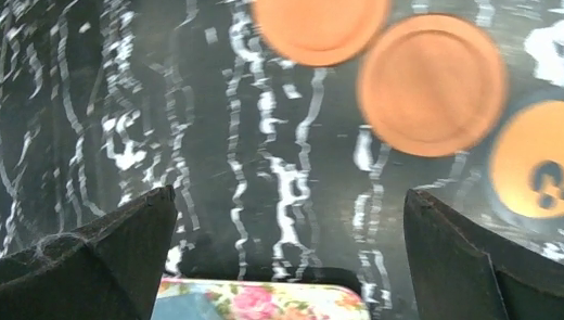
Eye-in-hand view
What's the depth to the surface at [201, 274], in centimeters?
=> about 37.1 centimeters
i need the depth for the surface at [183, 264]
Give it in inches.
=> about 14.7 inches
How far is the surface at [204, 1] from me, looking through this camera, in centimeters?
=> about 32.6 centimeters
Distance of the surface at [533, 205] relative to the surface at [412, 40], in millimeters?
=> about 130 millimeters
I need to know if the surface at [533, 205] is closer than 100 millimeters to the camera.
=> no
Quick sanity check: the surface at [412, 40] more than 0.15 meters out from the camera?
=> yes
